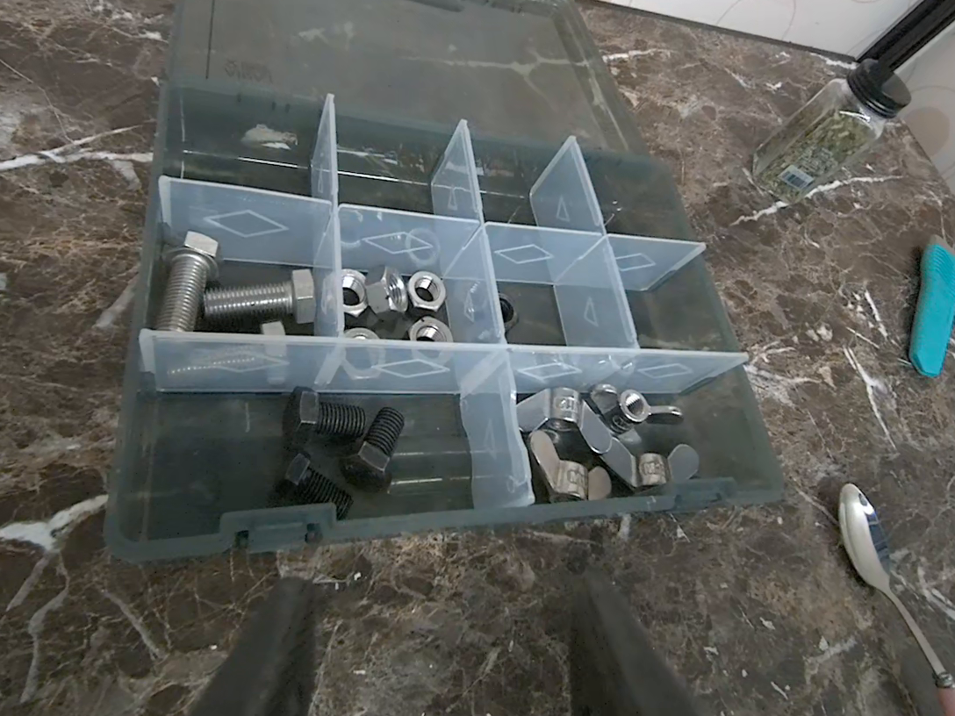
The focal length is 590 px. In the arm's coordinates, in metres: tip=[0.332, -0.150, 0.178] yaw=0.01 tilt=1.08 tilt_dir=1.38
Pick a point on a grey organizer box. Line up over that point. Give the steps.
Grey organizer box: pixel (591, 327)
Where the gripper would land: (282, 662)
Gap right in the image ≈ 0.140 m
Gap up in the image ≈ 0.146 m
Image right, in the arm's axes = (cos(yaw), sin(yaw)) = (cos(0.01), sin(0.01)) = (1.000, 0.010)
Image up, in the arm's axes = (-sin(yaw), cos(yaw)) = (-0.010, 1.000)
Move = gap right · image right + gap up · image up = 0.140 · (1.000, 0.010) + 0.146 · (-0.010, 1.000) = (0.139, 0.147) m
New position = tip + move = (0.332, -0.150) + (0.139, 0.147) = (0.471, -0.003) m
Length of the move = √(0.139² + 0.147²) = 0.202 m
Lined up already (within 0.02 m)? 0.202 ≥ 0.02, so no
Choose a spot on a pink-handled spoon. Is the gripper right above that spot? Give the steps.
Pink-handled spoon: pixel (860, 525)
Where the gripper would land: (282, 662)
Gap right in the image ≈ 0.317 m
Gap up in the image ≈ 0.064 m
Image right, in the arm's axes = (cos(yaw), sin(yaw)) = (cos(0.01), sin(0.01)) = (1.000, 0.010)
Image up, in the arm's axes = (-sin(yaw), cos(yaw)) = (-0.010, 1.000)
Move = gap right · image right + gap up · image up = 0.317 · (1.000, 0.010) + 0.064 · (-0.010, 1.000) = (0.316, 0.067) m
New position = tip + move = (0.332, -0.150) + (0.316, 0.067) = (0.648, -0.083) m
Length of the move = √(0.316² + 0.067²) = 0.323 m
Lined up (within 0.02 m)? 0.323 ≥ 0.02, so no
